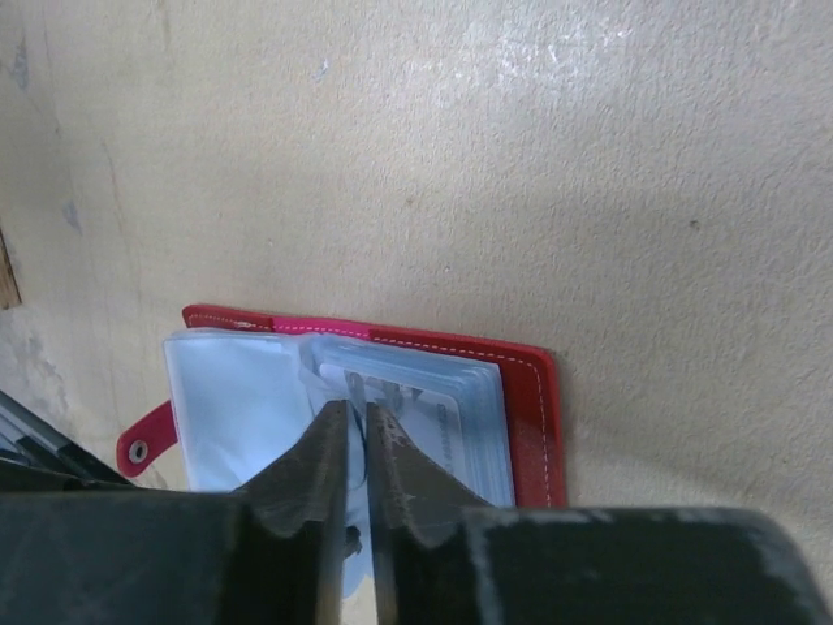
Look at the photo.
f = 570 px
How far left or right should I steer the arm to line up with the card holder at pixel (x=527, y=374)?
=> 1.7 in to the right
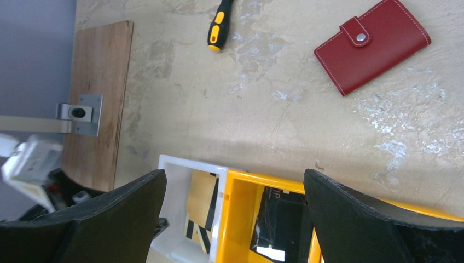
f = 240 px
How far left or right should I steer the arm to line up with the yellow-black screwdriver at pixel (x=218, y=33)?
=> 1.1 in to the left
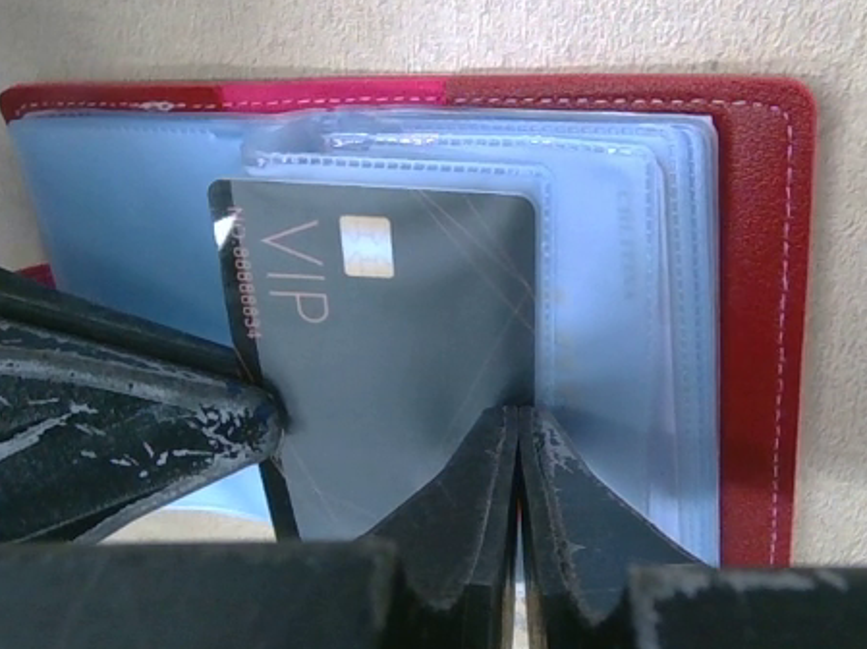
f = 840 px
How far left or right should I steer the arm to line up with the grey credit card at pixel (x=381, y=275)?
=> 0.9 in to the left
